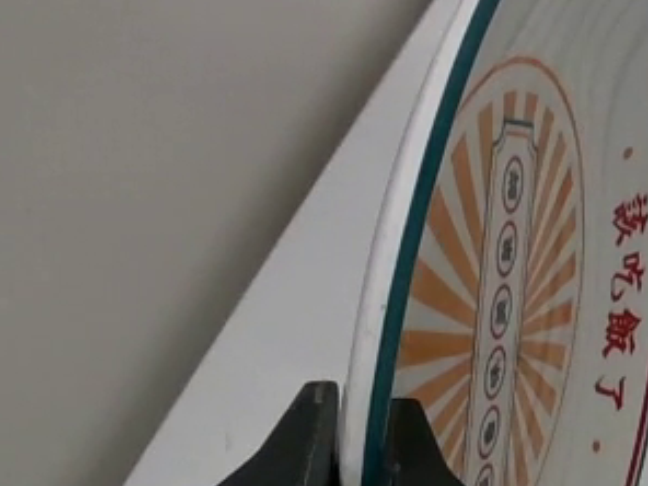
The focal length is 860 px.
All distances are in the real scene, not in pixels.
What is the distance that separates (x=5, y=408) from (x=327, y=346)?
18.6cm

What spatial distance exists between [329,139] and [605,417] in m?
0.41

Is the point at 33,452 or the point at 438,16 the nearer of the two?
the point at 33,452

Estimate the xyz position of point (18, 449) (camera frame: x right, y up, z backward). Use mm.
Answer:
(-168, -115, -483)

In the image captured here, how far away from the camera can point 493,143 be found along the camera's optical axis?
0.551 feet

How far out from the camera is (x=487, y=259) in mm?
175

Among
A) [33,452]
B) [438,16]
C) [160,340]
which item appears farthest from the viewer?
[438,16]

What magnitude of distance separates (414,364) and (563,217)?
0.243ft

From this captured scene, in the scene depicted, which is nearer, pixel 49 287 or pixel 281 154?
pixel 49 287

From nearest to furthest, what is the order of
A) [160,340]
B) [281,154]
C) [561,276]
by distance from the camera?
[561,276] → [160,340] → [281,154]

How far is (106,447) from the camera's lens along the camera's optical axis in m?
0.54

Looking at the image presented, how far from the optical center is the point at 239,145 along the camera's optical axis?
1.857 ft

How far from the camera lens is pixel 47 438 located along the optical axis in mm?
498

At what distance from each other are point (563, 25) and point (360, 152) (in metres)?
0.43

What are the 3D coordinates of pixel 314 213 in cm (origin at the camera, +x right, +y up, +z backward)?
(-0.6, 1.9, -59.3)

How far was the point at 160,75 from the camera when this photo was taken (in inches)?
19.32

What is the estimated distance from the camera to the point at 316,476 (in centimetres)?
10.0

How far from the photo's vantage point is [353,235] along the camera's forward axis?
57.4 centimetres

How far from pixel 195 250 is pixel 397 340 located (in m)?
0.46

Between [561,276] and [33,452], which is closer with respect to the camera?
[561,276]

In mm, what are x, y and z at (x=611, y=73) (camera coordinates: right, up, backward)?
(69, 41, -204)

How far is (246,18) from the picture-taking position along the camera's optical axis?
535 millimetres

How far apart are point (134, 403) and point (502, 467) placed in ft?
1.26
